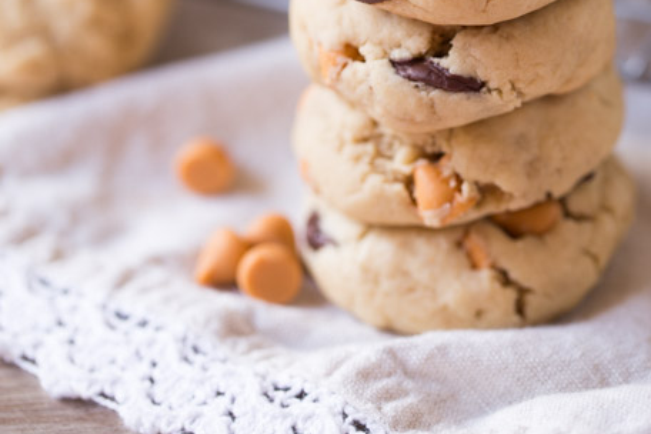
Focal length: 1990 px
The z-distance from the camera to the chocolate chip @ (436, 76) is 32.1cm.
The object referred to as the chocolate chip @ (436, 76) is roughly 1.6cm long.
